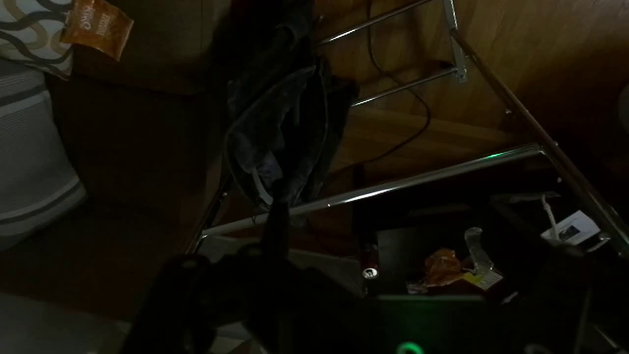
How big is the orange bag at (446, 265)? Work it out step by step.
Real size ≈ 12.3 cm
Endpoints: (424, 267), (461, 265)
Size in pixels = √((461 − 424)² + (267 − 265)²) = 37 px
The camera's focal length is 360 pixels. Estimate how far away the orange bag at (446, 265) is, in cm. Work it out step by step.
Depth = focal length × real size ÷ size in pixels = 360 × 12.3 ÷ 37 = 119.7 cm
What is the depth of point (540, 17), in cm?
123.8
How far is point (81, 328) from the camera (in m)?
1.418
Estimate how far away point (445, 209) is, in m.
1.332
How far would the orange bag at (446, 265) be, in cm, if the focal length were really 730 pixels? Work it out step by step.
Depth = focal length × real size ÷ size in pixels = 730 × 12.3 ÷ 37 = 242.7 cm
